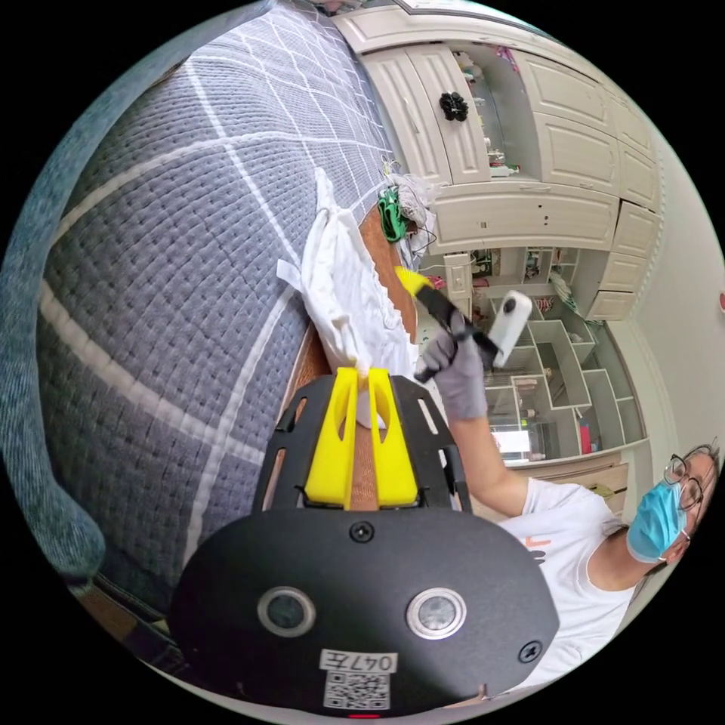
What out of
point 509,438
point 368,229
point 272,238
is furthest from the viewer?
point 509,438

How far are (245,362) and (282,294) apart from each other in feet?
0.36

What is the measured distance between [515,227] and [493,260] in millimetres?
1163

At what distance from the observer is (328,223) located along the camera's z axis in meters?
0.33

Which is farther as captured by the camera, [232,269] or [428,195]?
[428,195]

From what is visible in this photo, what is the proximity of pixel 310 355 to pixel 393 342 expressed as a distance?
0.48m

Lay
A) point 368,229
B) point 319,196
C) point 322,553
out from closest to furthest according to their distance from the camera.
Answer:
1. point 322,553
2. point 319,196
3. point 368,229

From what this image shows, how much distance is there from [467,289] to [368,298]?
210.1 cm

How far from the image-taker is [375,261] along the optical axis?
694mm

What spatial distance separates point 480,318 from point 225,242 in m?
3.67

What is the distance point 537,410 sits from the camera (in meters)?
2.06

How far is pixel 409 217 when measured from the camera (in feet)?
3.67

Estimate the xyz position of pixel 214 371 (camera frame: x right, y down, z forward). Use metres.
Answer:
(-0.135, 0.002, 0.162)

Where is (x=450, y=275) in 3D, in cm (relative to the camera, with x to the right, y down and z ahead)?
(90.8, -100.2, 203.3)

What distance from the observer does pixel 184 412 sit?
130 millimetres

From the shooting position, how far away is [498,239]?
1616 mm

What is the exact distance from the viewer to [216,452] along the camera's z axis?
15.1 centimetres

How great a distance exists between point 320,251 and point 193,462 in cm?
33.4

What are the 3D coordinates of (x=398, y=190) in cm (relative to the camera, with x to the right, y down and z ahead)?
(19.7, -106.6, 99.4)

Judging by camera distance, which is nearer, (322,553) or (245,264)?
(322,553)

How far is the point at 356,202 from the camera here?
1.817 feet

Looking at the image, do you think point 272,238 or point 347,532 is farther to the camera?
point 272,238

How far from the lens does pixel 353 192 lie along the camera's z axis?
0.54 metres
